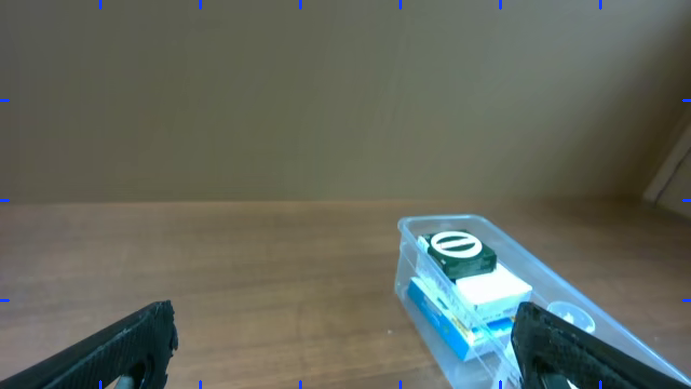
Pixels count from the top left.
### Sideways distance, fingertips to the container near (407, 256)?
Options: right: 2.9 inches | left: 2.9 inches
right: 2.9 inches

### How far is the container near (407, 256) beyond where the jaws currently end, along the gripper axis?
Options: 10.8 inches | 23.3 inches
10.8 inches

